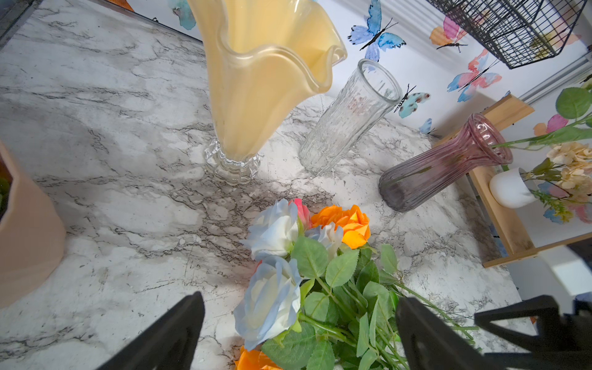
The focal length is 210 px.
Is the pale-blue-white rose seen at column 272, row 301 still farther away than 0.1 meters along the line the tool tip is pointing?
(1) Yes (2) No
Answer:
2
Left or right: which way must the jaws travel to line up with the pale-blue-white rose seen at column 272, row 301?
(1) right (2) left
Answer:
2
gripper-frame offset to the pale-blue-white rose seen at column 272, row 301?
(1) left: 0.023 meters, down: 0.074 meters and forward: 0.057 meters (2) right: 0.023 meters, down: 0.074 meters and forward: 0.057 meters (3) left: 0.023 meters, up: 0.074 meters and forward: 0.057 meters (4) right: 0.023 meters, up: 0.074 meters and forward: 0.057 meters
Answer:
1
